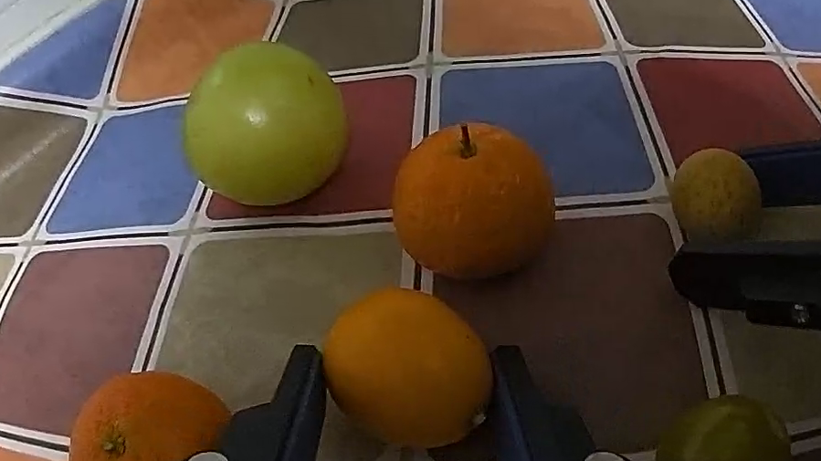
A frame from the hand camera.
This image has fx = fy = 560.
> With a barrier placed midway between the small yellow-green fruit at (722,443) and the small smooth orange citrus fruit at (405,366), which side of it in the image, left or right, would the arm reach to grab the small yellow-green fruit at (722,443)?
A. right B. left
A.
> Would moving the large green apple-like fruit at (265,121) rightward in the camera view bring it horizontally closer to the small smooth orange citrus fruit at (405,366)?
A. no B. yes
B.
